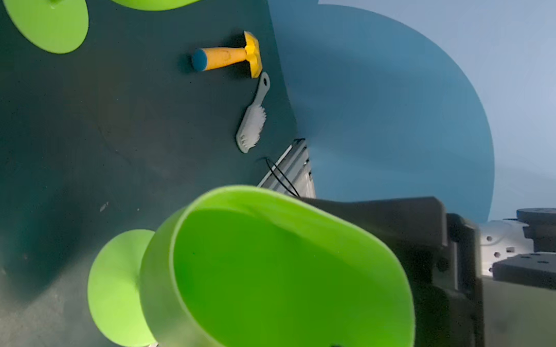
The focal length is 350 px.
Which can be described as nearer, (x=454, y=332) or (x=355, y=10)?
(x=454, y=332)

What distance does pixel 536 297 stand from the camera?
15.1 cm

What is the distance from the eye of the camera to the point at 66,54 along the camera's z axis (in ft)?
0.833

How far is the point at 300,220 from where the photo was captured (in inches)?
5.32

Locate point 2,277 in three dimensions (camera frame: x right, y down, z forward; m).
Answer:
(-0.188, 0.067, 0.205)

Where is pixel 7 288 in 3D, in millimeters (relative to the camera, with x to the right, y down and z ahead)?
(-187, 75, 207)

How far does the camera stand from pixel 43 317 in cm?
23.0

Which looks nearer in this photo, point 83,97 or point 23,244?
point 23,244

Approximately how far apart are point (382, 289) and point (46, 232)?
23.4 cm

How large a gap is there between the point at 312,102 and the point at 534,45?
346 mm

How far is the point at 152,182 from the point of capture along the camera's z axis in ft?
1.128

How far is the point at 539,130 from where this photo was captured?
67.0 centimetres

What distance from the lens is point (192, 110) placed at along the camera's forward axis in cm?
41.3

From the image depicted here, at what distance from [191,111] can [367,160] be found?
47.2 centimetres

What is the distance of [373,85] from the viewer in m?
0.716

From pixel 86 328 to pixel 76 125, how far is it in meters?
0.159

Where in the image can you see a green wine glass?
(279, 283)

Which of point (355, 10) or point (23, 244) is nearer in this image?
point (23, 244)
